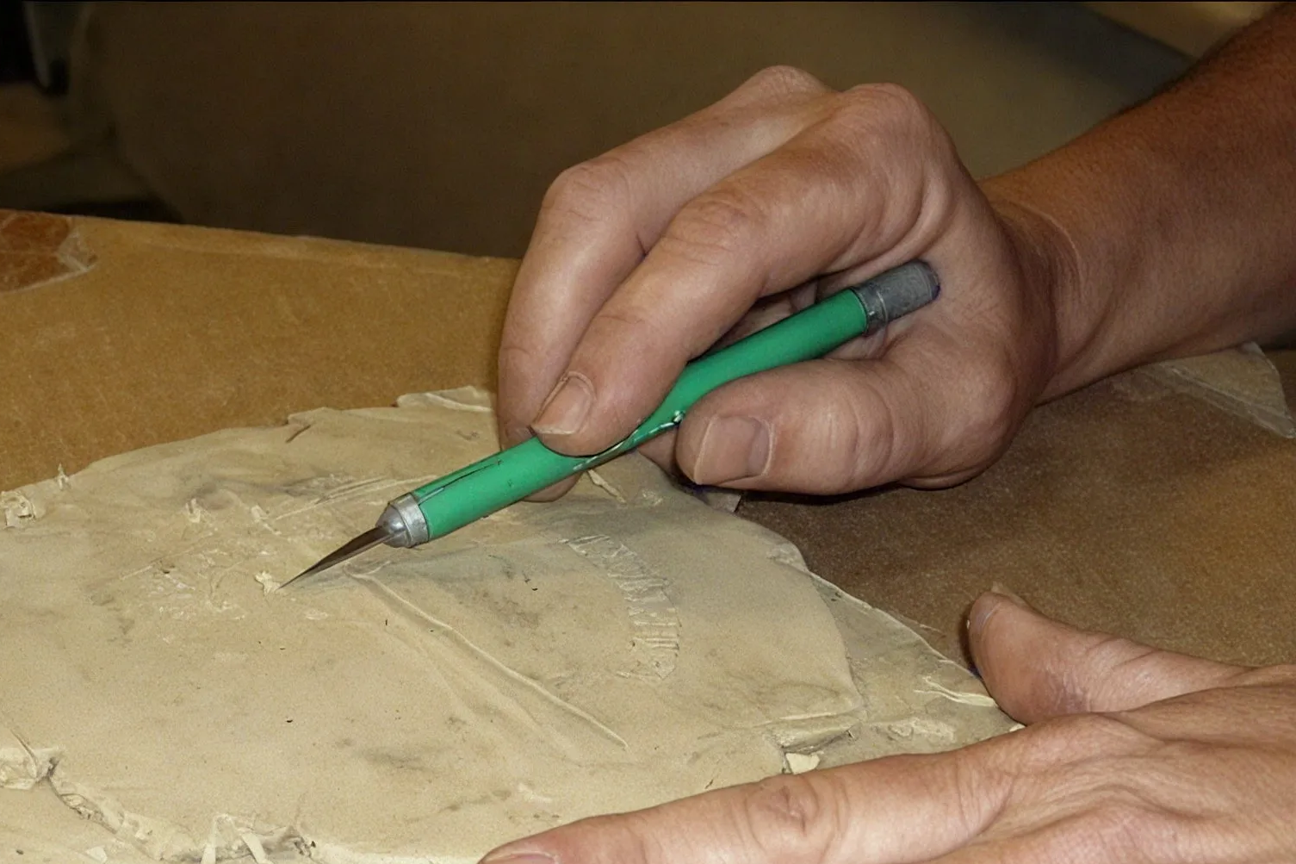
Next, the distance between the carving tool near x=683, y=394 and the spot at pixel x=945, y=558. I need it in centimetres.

The distance is about 6.5 cm.

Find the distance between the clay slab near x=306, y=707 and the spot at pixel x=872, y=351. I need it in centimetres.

Straight line: 15.3 cm.

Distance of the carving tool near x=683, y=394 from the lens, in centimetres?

Roughly 49.0 cm from the viewpoint.

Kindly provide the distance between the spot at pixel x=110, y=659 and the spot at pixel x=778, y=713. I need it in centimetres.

Roughly 11.1 cm in a straight line.

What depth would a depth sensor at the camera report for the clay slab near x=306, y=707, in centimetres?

Roughly 44.1 cm.

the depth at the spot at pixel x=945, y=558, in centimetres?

The camera is 51.7 cm from the spot at pixel x=945, y=558.

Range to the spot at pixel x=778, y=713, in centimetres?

About 45.2 cm.

